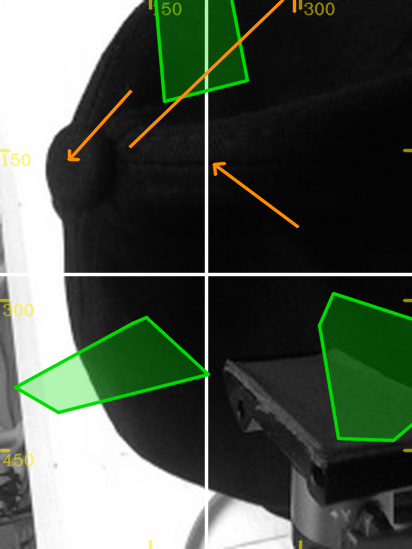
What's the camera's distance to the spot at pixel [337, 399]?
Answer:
0.083 m
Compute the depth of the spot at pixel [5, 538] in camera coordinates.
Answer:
1.478 m
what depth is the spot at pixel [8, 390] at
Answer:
1.989 m
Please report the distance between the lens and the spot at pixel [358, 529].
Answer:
0.075 m
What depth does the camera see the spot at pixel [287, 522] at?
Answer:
0.199 m
